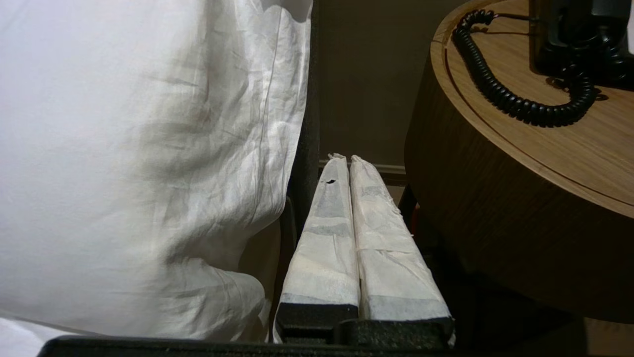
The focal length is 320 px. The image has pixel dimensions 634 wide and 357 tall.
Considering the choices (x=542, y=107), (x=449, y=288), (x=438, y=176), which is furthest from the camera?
(x=449, y=288)

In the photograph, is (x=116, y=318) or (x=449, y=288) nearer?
(x=116, y=318)

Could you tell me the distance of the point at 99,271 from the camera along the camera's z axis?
177 mm

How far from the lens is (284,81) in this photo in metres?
0.311

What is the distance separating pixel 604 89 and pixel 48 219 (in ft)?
1.538

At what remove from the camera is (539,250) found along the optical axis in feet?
0.947

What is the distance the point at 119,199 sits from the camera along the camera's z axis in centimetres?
18.5

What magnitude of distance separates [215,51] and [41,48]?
109mm

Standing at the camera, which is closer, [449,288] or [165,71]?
[165,71]

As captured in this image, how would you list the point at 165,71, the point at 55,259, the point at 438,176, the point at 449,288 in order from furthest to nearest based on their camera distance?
the point at 449,288
the point at 438,176
the point at 165,71
the point at 55,259

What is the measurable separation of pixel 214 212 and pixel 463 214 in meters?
0.251

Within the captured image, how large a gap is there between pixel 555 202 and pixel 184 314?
0.279 metres

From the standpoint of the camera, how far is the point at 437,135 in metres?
0.335

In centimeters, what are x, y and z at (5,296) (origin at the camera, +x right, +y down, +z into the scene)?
(-17.4, 6.5, 17.6)

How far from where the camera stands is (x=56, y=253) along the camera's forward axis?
173mm

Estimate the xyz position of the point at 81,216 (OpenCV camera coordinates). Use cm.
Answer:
(-13.3, 2.1, 17.7)

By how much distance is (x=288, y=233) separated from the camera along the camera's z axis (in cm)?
54.2

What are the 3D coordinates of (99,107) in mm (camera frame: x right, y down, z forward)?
(-136, -44, 198)

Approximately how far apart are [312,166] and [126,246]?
0.406 metres

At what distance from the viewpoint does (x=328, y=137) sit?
0.866 m

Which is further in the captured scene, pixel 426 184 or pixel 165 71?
pixel 426 184

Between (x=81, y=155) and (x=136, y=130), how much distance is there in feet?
0.107

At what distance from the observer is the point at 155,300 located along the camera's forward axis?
0.188 meters
